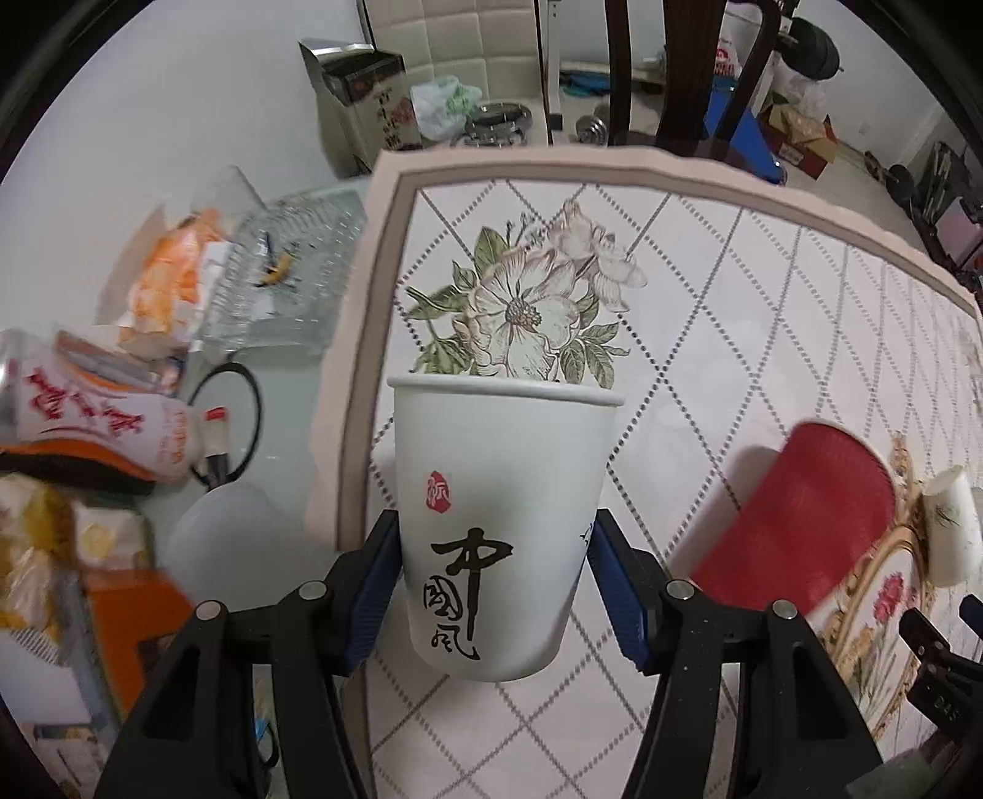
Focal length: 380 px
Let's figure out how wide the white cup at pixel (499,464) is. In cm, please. The white cup at pixel (499,464): about 5.1 cm.
